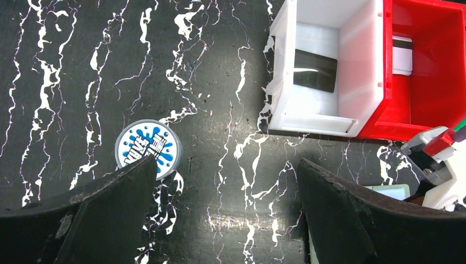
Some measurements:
the round blue-and-white tin at <148, 137> distance from lens (mm)	243
TCP to the black credit card at <314, 66> along tool axis (mm)	218
lateral correction for the round blue-and-white tin at <148, 137>	left
the black credit card at <314, 66> side relative to gripper (left/right)	right
